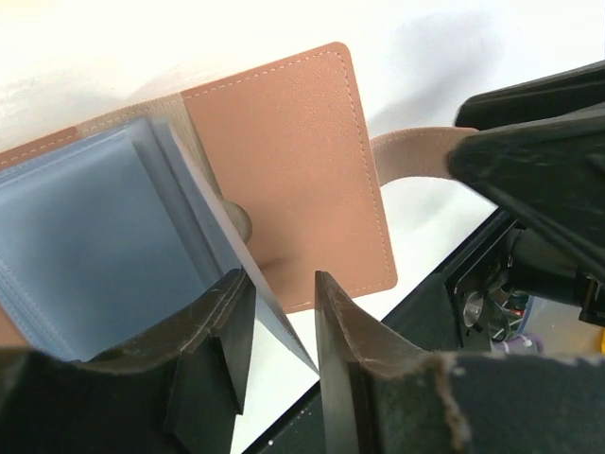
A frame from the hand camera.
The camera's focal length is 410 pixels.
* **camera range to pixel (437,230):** 29.7 cm.
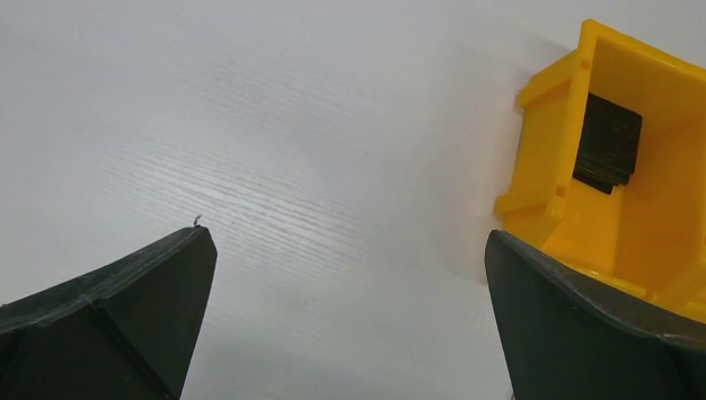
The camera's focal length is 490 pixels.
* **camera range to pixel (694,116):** 34.5 cm.
